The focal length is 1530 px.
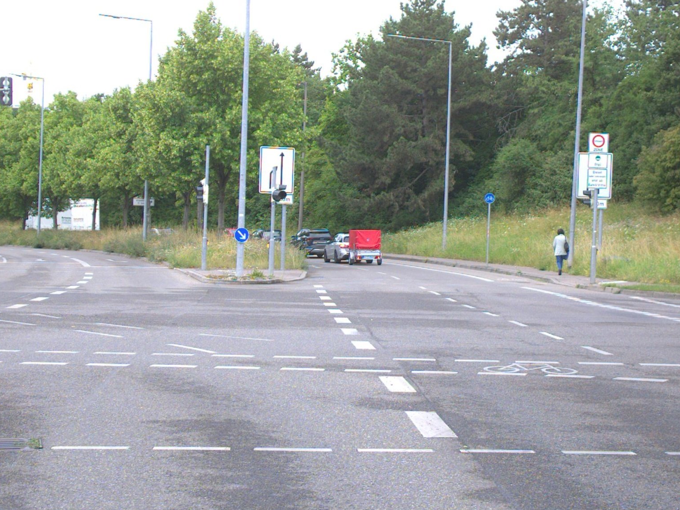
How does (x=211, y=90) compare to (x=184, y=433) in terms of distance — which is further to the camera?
(x=211, y=90)

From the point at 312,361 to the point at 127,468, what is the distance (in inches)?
321

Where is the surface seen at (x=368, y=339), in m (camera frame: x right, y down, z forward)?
(0.39, 1.17, 21.27)

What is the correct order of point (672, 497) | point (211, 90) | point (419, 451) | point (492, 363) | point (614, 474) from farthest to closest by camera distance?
point (211, 90), point (492, 363), point (419, 451), point (614, 474), point (672, 497)

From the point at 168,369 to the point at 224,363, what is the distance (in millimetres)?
994

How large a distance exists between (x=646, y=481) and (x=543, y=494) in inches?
35.3

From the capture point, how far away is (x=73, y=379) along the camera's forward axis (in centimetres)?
1469

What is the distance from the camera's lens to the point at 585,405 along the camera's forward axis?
13.4m

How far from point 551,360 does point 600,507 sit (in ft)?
32.0

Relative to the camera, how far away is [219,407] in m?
12.6

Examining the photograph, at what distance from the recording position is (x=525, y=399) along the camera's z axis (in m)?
13.7

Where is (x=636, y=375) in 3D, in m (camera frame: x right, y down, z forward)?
(3.15, 1.27, 16.31)

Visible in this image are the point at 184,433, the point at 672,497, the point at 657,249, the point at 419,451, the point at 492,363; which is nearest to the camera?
the point at 672,497

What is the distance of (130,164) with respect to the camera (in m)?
79.3

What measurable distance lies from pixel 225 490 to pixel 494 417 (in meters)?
4.04

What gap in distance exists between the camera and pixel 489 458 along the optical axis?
1011cm

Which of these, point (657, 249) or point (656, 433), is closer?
point (656, 433)

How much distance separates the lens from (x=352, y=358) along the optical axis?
58.6 feet

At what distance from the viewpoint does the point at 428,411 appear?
12691 millimetres

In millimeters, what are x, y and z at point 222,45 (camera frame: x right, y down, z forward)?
(-4762, -8451, 62029)

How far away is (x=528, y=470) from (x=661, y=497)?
3.63ft

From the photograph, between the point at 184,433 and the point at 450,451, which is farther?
the point at 184,433

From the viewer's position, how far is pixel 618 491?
896 cm
